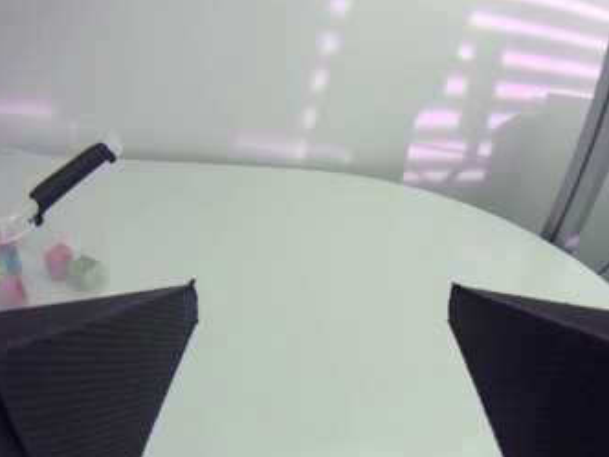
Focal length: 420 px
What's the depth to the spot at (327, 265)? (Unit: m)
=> 0.541
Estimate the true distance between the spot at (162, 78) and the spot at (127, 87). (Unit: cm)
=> 6.8
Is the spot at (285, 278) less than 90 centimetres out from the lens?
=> Yes
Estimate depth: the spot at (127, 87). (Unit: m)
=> 0.658
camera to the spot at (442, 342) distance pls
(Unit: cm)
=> 44.2
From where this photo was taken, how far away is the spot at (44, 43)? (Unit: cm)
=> 58.8
